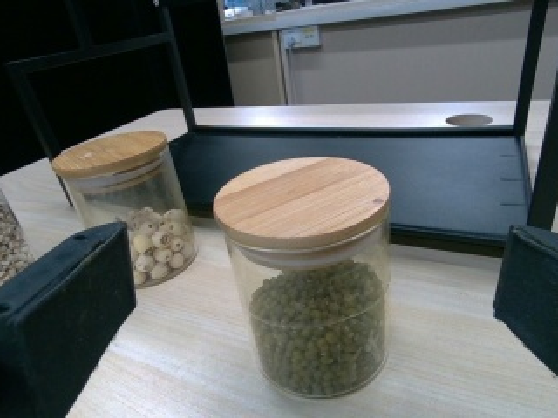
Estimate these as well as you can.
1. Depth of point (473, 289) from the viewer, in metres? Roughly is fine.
0.23 m.
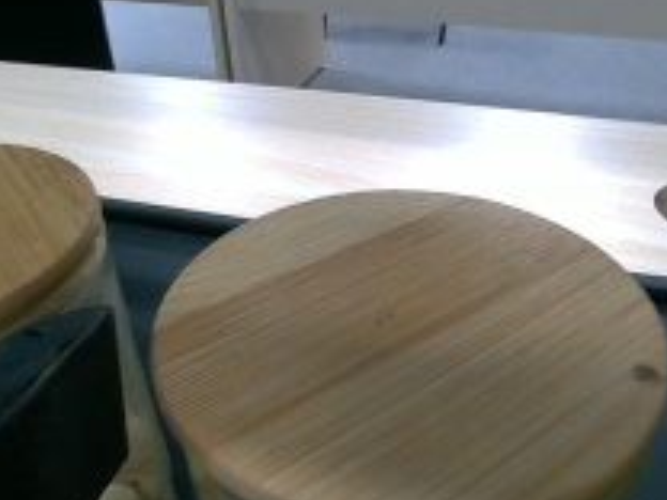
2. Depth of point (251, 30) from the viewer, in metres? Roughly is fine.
1.93 m.
